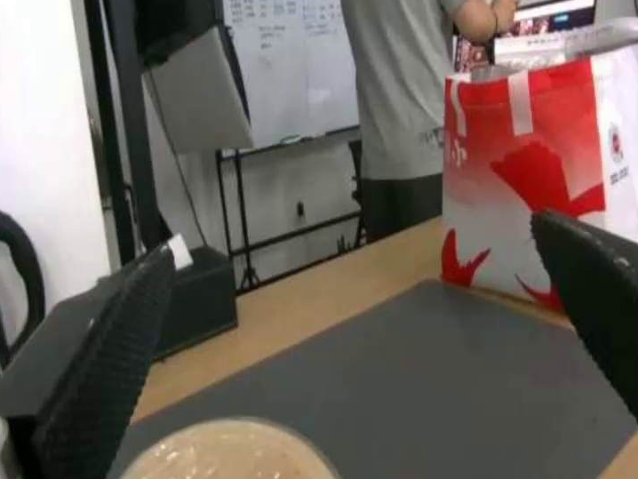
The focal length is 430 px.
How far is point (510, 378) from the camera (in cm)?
54.4
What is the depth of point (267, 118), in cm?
286.2
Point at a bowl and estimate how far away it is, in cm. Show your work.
Position in the image: (231, 471)
Edges: (128, 467), (329, 467)
Span in pixels = 329 − 128 = 201 px
Real span ≈ 17.2 cm
Distance from the camera = focal length × real span / span in pixels = 430 × 17.2 / 201 = 36.8 cm
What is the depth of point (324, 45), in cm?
300.2
